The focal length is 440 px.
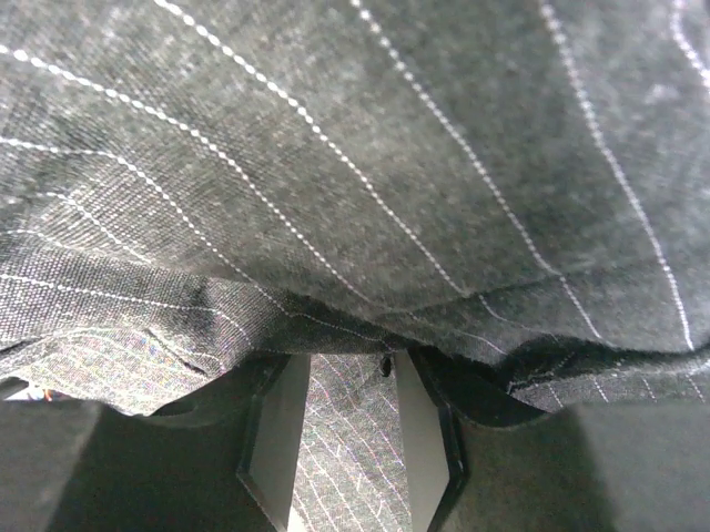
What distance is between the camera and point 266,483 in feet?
0.265

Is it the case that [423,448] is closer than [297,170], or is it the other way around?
[297,170]

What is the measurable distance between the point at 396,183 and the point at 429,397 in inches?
1.61

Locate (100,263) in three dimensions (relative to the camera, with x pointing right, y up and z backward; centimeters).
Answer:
(-5.1, 0.2, -8.7)

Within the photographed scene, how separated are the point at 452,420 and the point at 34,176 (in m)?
0.078

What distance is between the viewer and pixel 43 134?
6.5cm

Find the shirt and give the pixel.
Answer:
(366, 167)

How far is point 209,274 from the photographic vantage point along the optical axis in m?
0.091

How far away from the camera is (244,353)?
0.351 feet

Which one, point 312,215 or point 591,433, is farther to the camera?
point 312,215

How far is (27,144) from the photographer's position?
0.066m

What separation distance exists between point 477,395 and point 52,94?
0.084 metres

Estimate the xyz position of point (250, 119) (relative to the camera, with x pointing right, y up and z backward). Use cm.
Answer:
(-1.5, 2.2, -6.3)

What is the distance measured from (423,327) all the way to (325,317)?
2.3cm

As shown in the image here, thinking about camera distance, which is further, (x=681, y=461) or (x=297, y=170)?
(x=297, y=170)

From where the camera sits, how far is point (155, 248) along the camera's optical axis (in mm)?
83

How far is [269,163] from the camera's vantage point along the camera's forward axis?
6.9 cm

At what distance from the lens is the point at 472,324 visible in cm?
9.2
